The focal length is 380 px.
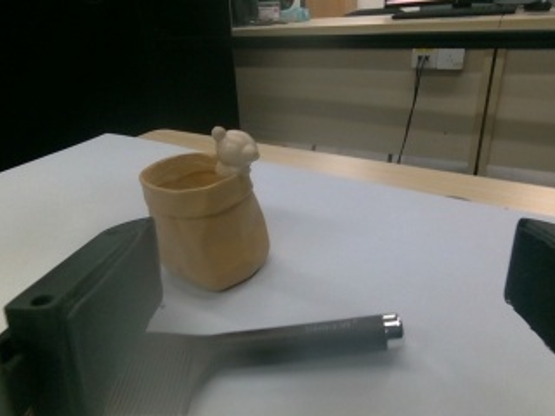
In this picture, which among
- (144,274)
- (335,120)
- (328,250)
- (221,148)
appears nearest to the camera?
(144,274)

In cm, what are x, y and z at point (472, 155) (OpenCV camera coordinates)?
(73.0, -19.8, 136.4)

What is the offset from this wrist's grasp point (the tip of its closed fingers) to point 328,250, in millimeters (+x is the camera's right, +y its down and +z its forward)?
(26, 27, 182)

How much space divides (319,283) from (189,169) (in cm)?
13.2

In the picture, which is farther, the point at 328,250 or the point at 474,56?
the point at 474,56

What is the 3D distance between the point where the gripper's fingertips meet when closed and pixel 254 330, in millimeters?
120

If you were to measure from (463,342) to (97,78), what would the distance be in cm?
109.4

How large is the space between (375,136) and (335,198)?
1277 millimetres

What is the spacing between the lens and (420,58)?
1267 mm

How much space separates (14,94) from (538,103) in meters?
1.47

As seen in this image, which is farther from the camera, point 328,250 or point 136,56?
point 136,56

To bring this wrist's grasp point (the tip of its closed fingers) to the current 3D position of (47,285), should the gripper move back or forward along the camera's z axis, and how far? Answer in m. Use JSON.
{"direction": "back", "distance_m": 0.050}

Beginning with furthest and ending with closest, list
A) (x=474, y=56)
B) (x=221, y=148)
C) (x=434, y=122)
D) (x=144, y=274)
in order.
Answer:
(x=434, y=122), (x=474, y=56), (x=221, y=148), (x=144, y=274)

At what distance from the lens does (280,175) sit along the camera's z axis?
0.42 m

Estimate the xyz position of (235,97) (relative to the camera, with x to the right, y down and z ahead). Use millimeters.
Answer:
(-160, -422, 1455)

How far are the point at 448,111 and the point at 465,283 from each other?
4.145ft

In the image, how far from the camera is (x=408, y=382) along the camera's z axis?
7.34 inches

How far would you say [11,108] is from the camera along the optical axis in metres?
0.88

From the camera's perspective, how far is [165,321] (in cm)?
24.6

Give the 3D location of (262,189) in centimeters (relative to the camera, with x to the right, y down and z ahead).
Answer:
(-1.5, -1.9, 39.8)

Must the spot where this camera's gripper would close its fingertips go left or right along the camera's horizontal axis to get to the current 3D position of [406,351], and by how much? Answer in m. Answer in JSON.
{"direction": "right", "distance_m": 0.056}

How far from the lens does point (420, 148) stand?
1.47m

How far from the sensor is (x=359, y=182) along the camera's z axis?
1.273 feet

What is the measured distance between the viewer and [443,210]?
0.33m

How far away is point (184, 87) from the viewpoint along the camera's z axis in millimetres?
1261

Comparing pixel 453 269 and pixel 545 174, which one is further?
pixel 545 174

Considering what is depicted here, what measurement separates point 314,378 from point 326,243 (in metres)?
0.12
